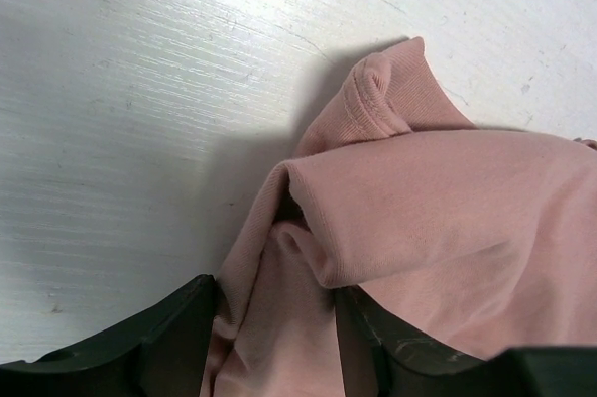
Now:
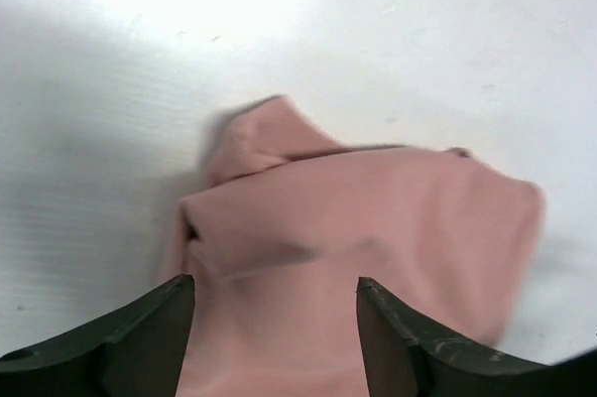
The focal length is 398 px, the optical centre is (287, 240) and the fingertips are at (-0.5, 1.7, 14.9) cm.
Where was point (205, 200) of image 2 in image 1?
[316, 166]
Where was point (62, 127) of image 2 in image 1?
[121, 73]
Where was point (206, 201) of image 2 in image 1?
[317, 168]
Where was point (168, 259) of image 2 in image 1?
[246, 244]
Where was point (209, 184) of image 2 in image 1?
[311, 150]
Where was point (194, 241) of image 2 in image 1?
[284, 223]
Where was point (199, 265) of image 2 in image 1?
[279, 256]
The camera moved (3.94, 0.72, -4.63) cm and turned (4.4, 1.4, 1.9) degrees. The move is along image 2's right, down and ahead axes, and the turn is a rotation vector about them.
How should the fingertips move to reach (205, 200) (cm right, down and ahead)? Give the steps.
In image 1: (316, 166)
Lens distortion: small
With the camera's turn undone = (316, 166) rotated by (-4.4, -1.4, -1.9) degrees = (304, 197)
Parallax in x = 304 - 205 = 99 px
Pixels from centre = 304 - 287 = 17 px
Depth = (focal length * move right - pixels from centre * move ahead) / parallax = (398 * 3.94 - 17 * (-4.63)) / 99 = (1568.12 - (-78.71)) / 99 = 1646.83 / 99 = 16.6 cm
Right of the camera = (x - centre x) * depth / focal length = (205 - 287) * 16.6 / 398 = -3.4 cm
Down from the camera = (y - centre y) * depth / focal length = (200 - 240) * 16.6 / 398 = -1.7 cm
From the fingertips = (right, down, depth) - fingertips = (-3.4, -1.7, 16.6) - (-0.5, 1.7, 14.9) = (-2.9, -3.4, 1.7) cm
Between the fingers? no
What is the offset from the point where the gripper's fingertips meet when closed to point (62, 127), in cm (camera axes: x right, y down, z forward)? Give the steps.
In image 1: (121, 73)
Lens distortion: small
With the camera's turn undone = (121, 73) rotated by (-4.4, -1.4, -1.9) degrees = (109, 112)
Parallax in x = 109 - 62 = 47 px
Pixels from centre = 109 - 287 = -178 px
Depth = (focal length * move right - pixels from centre * move ahead) / parallax = (398 * 3.94 - (-178) * (-4.63)) / 47 = (1568.12 - 824.14) / 47 = 743.98 / 47 = 15.8 cm
Right of the camera ~ -9.1 cm
Down from the camera ~ -4.6 cm
From the fingertips = (right, down, depth) - fingertips = (-9.1, -4.6, 15.8) - (-0.5, 1.7, 14.9) = (-8.6, -6.3, 0.9) cm
Between the fingers? no
